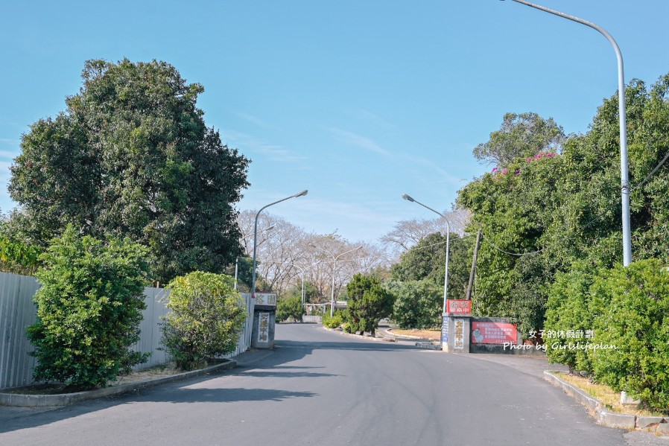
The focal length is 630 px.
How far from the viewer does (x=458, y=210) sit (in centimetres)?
6856

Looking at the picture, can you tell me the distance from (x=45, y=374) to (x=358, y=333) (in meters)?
39.2

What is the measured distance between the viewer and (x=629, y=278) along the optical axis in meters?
10.8

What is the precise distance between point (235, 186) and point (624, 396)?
2281cm

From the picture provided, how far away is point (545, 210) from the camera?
95.3 feet

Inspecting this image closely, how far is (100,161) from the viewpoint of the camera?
27.2 meters

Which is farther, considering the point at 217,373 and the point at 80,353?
the point at 217,373

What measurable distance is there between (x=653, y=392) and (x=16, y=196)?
25207 mm

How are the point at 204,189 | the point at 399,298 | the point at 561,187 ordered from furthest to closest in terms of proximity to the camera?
the point at 399,298 → the point at 204,189 → the point at 561,187

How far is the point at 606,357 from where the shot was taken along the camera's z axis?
10.7 meters

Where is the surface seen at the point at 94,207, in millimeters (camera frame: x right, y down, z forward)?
(-10060, -657, 26500)

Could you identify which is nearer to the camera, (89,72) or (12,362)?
(12,362)

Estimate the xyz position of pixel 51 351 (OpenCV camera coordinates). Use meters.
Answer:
(-5.01, 2.28, 11.18)

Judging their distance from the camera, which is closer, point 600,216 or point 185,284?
point 185,284

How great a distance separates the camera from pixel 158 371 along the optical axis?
16.2 m

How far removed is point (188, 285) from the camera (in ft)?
55.9

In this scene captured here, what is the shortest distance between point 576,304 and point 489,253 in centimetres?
1739

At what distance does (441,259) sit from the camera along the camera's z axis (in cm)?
5916

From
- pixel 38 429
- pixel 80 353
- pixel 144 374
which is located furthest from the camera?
pixel 144 374

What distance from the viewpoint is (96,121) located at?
2761 centimetres

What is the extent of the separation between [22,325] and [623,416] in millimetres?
10571

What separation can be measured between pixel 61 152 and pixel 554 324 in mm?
20456

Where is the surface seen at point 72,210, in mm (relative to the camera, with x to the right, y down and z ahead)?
(-11011, -533, 26531)
